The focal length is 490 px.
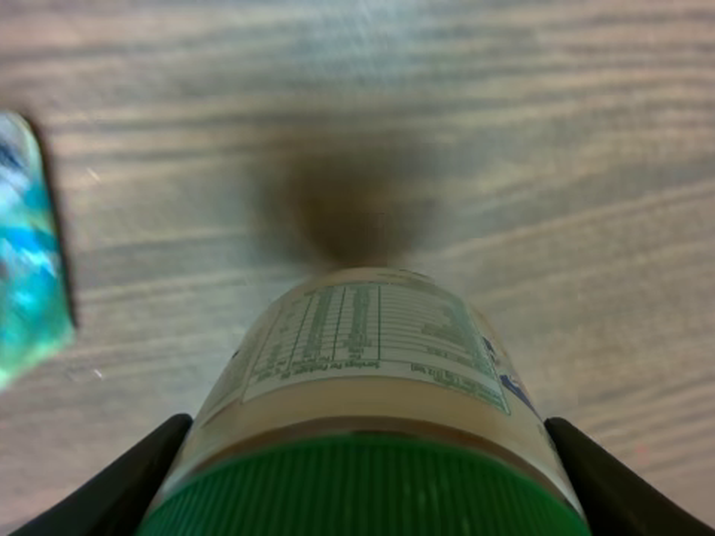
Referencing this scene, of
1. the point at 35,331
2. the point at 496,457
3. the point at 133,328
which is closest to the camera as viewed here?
the point at 496,457

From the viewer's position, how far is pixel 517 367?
186 mm

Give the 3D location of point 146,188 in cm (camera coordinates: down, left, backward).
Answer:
(-2.6, 6.8, -15.9)

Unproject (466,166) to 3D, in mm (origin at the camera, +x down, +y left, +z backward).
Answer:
(-34, -37, -161)

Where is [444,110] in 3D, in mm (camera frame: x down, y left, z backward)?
(-51, -29, -156)

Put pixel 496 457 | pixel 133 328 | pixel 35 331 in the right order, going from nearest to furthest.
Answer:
pixel 496 457 → pixel 35 331 → pixel 133 328

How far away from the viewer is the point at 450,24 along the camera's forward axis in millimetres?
148

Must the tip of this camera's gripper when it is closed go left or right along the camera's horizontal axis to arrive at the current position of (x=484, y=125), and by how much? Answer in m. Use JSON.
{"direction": "right", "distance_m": 0.037}

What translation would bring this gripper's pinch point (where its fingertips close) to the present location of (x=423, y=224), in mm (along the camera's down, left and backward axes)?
(-50, -18, -72)

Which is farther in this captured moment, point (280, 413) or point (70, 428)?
point (70, 428)

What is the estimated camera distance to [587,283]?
0.18 m

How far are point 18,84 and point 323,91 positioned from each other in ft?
0.30

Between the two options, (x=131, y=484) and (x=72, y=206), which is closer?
(x=131, y=484)

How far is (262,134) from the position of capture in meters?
0.16

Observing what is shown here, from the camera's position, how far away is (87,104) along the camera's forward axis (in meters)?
0.15

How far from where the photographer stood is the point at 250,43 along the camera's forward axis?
0.15 meters

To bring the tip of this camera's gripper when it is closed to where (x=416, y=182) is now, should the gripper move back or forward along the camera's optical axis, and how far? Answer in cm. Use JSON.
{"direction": "forward", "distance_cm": 6.8}

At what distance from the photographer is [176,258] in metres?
0.17

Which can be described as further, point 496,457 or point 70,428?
point 70,428

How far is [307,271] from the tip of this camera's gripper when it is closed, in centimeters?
8.5

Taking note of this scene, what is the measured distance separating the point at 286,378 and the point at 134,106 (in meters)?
0.12

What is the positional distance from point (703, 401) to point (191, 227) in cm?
21.6

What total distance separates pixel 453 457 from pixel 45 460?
0.19m

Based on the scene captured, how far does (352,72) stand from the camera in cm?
15.1

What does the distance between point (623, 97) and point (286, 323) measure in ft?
0.45

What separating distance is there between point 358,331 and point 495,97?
0.11 m

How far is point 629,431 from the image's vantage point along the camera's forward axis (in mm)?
198
